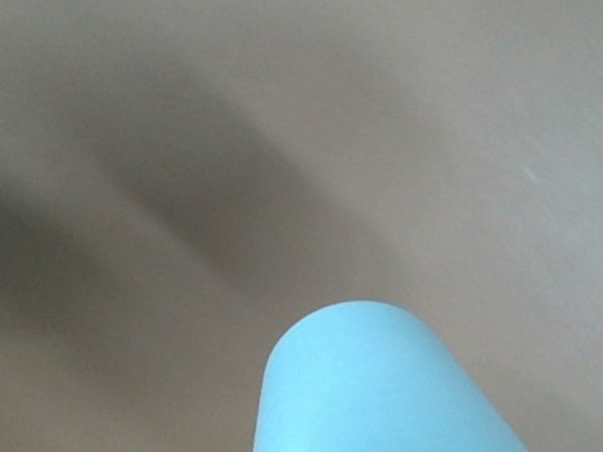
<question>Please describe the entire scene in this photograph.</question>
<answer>A smooth, light blue object with a rounded end extends into view from the bottom edge of the image. Behind it is a plain, brownish-grey surface crossed by soft, diagonal shadows. No other distinct objects are visible.</answer>
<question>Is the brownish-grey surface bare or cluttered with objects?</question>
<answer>The surface is bare.</answer>
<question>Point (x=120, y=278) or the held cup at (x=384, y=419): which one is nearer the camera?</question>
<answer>the held cup at (x=384, y=419)</answer>
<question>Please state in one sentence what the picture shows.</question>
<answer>The picture shows a light blue object with a rounded end in front of a plain, brownish-grey surface marked by blurred shadows.</answer>
